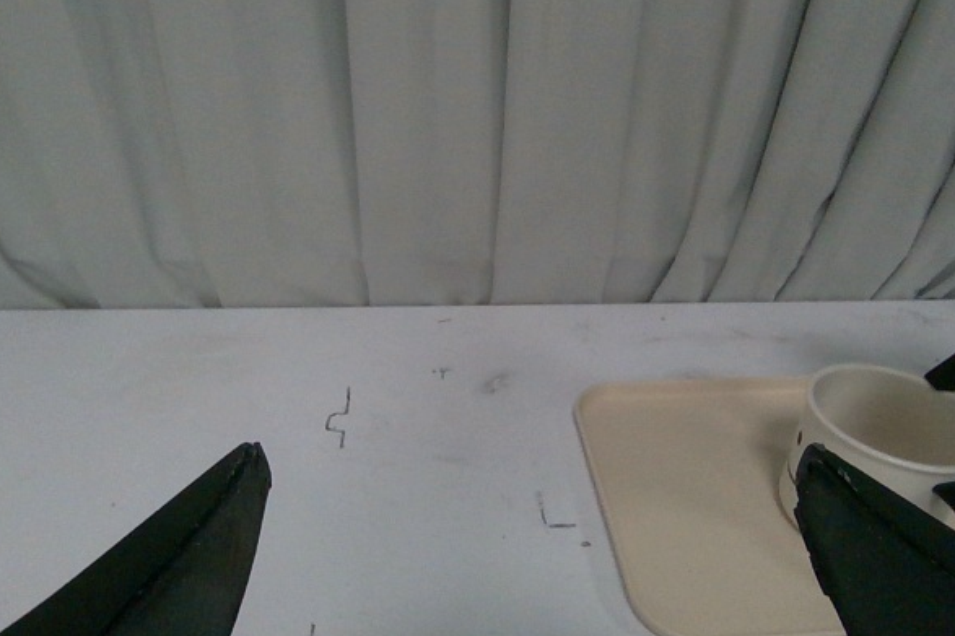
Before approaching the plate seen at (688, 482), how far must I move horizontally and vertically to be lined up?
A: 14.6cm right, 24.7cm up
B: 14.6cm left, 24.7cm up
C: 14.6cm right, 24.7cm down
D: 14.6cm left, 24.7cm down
C: 14.6cm right, 24.7cm down

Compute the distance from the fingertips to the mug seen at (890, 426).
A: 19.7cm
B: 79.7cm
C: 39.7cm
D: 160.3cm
C: 39.7cm

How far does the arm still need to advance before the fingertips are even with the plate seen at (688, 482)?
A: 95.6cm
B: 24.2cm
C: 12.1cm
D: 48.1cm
B: 24.2cm

